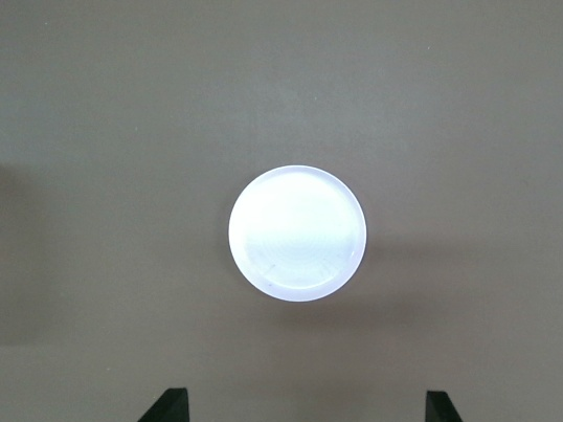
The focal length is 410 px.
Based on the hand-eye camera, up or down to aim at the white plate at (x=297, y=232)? up
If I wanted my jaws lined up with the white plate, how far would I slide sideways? left: 4.0 cm
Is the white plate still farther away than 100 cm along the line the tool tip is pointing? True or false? false
